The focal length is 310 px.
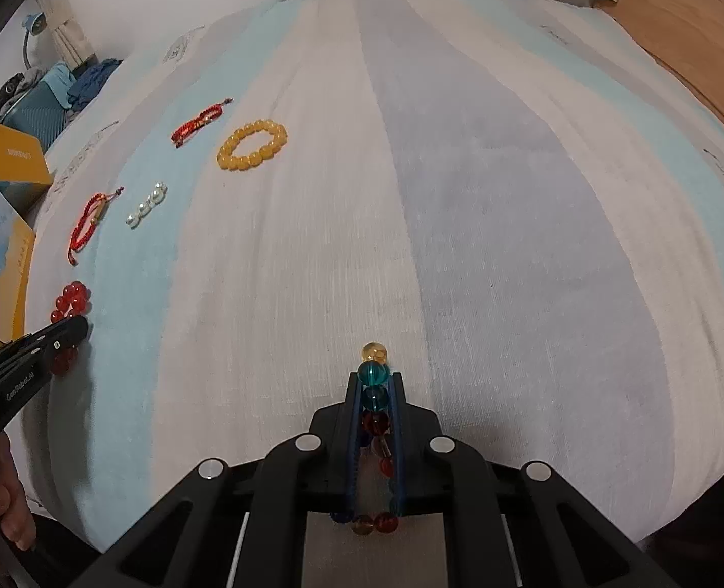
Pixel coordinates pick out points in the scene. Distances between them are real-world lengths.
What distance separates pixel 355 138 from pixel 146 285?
18.3 cm

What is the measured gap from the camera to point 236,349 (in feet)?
0.483

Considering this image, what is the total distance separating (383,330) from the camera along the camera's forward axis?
145mm

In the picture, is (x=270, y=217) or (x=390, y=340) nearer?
(x=390, y=340)

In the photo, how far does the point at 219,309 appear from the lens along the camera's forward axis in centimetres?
15.9

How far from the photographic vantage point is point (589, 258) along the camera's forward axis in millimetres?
151

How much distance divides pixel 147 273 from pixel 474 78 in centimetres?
36.3

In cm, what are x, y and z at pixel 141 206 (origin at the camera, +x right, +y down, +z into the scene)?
(-18.3, -7.4, 20.3)

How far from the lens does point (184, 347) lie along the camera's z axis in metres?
0.150

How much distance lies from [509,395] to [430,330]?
0.048 metres

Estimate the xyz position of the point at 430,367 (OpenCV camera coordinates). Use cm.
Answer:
(3.0, 3.3, 13.4)

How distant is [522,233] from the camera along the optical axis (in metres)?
0.163

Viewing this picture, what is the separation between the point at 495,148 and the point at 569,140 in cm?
8.6

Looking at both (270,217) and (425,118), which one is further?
(425,118)

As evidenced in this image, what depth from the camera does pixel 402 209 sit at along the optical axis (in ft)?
0.578

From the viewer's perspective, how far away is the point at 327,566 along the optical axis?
0.096 m

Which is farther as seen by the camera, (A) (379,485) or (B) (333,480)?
(A) (379,485)

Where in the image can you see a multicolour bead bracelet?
(373, 352)
